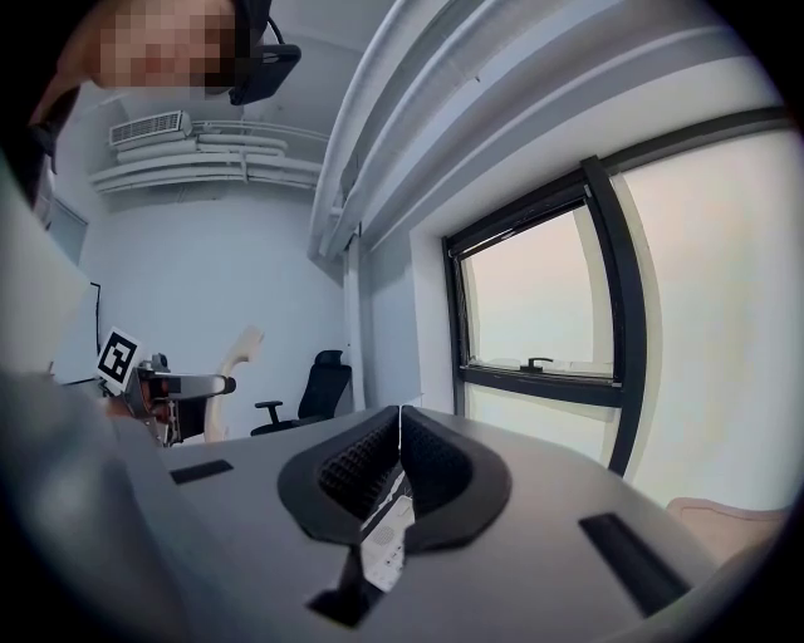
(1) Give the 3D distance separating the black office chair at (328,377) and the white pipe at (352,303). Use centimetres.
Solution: 72.8 cm
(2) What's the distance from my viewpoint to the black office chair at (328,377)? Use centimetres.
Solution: 165.4 cm
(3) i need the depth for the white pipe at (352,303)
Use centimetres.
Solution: 157.4 cm
